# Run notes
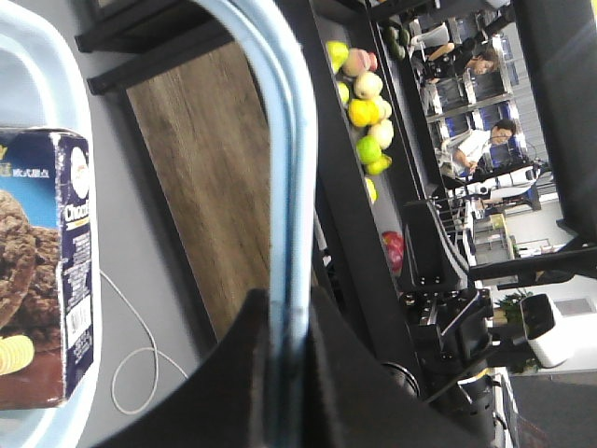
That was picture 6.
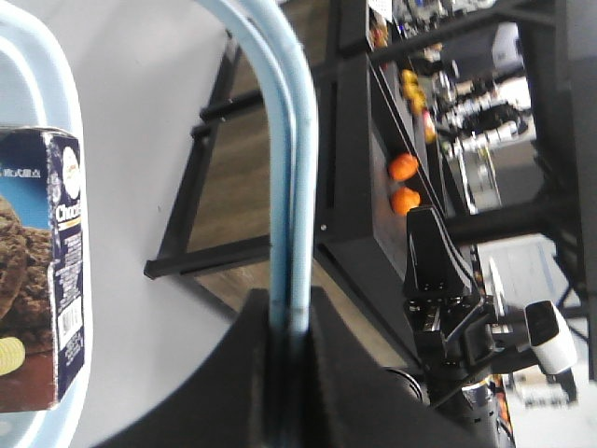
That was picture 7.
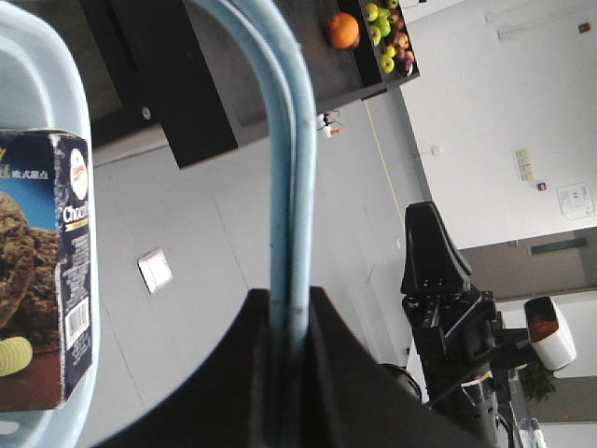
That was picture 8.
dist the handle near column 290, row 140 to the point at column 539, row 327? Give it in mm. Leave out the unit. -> 331
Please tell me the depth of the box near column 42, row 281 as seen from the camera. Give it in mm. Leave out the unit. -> 200
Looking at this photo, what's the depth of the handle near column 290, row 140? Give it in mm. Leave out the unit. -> 96
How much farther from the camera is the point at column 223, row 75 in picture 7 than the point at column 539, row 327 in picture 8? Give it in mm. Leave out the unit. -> 1739
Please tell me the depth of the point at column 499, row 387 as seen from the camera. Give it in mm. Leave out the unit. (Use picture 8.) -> 457
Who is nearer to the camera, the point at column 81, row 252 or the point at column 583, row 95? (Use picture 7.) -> point at column 81, row 252
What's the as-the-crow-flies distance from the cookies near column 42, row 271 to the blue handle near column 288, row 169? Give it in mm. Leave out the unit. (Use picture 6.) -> 149
